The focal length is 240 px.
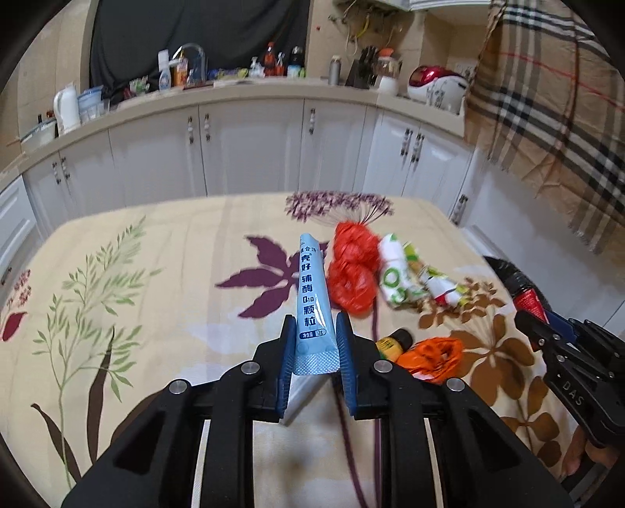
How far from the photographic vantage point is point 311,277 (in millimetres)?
132

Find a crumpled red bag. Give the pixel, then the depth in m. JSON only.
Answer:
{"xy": [352, 270], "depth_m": 0.214}

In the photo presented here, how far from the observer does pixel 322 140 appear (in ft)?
3.238

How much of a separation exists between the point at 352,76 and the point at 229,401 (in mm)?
1601

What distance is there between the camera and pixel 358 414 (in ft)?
0.214

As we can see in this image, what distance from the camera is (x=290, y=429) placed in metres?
0.132

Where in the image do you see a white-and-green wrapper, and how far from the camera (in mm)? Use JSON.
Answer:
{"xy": [397, 274], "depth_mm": 215}

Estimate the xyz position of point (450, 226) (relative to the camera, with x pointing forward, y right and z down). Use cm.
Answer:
(33.8, 21.6, -5.7)

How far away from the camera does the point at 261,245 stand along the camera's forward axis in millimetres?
266

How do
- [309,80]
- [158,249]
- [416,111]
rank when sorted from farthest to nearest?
1. [309,80]
2. [416,111]
3. [158,249]

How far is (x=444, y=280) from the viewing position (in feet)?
0.720

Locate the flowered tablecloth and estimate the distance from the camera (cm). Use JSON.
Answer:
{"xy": [156, 274], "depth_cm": 21.8}

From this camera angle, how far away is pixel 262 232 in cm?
28.4

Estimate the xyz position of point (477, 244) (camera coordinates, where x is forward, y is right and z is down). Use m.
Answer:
(0.597, 0.483, -0.053)

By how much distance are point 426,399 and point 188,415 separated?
0.077 m

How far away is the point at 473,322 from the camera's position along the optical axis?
0.675ft

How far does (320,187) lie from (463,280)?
3.320 feet

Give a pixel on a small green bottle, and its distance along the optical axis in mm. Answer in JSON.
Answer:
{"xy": [395, 342], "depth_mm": 166}

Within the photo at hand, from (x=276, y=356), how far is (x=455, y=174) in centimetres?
77.6

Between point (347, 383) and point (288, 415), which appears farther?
point (288, 415)

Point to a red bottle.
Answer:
(529, 303)

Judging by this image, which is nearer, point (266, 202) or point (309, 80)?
point (266, 202)

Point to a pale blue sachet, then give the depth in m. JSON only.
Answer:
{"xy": [311, 297], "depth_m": 0.124}
